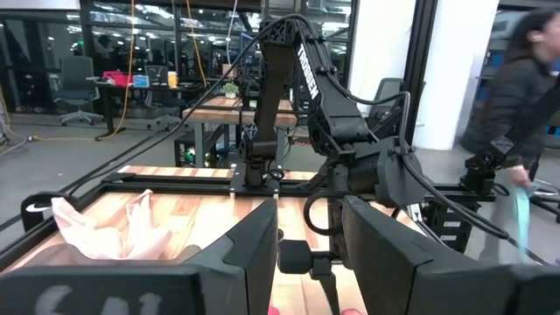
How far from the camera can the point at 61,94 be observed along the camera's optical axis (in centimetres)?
418.1

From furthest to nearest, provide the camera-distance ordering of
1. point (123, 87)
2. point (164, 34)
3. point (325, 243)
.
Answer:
point (164, 34) → point (123, 87) → point (325, 243)

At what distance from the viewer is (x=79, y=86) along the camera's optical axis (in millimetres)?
4170

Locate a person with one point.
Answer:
[525,87]

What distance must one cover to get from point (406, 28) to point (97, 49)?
4.596m

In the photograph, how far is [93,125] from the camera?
4507 mm

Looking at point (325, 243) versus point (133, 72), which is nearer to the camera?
point (325, 243)

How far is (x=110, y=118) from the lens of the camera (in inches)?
165.80

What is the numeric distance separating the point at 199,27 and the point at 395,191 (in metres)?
4.571

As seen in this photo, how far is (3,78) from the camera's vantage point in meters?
4.179

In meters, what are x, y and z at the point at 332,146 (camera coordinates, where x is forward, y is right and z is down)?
(0.357, 0.063, -0.018)

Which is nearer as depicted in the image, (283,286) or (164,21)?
(283,286)

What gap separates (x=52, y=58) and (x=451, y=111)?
6.053m

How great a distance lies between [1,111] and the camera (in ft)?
11.541

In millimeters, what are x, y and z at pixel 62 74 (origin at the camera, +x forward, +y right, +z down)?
(4105, -3228, -1256)

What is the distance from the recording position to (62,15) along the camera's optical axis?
13.347ft

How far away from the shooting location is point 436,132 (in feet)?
14.106

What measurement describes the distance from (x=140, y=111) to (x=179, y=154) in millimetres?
2532
